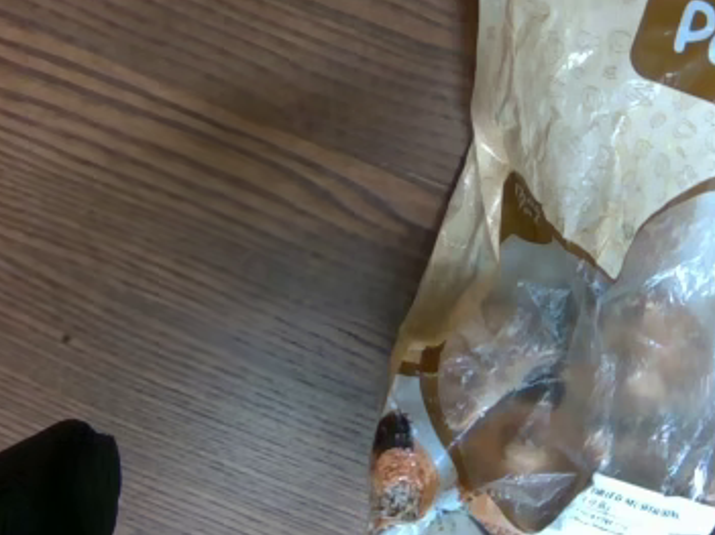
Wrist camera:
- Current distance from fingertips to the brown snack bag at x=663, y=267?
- Approx. 4.1 inches.
